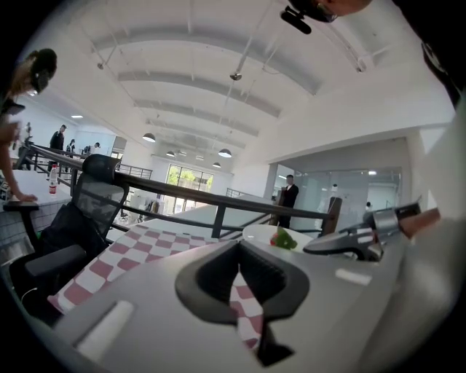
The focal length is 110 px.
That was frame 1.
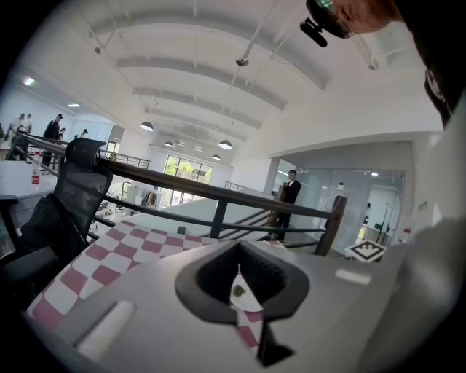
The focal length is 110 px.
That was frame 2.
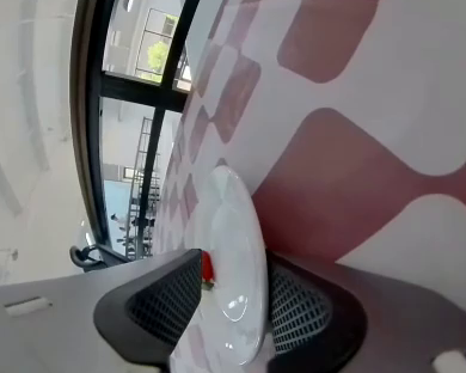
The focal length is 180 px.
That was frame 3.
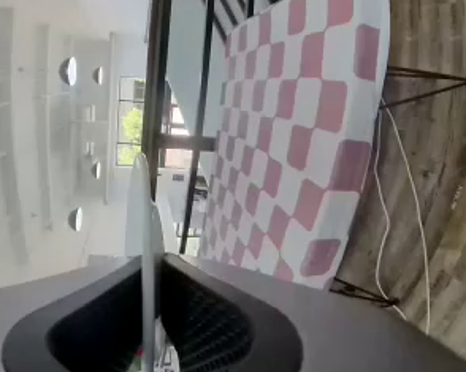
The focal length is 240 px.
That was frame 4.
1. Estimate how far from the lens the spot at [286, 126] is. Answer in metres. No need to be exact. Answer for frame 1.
2.7
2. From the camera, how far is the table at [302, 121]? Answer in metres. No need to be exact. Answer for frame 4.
0.5
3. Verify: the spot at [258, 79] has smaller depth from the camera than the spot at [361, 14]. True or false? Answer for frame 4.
False.
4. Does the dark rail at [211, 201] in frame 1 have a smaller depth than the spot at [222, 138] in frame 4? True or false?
True.
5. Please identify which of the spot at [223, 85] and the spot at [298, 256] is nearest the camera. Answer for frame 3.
spot at [298, 256]
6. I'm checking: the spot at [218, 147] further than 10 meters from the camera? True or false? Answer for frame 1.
False.
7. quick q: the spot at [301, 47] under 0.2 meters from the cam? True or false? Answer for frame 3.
True.
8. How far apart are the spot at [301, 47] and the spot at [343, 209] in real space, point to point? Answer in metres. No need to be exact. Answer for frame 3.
0.1
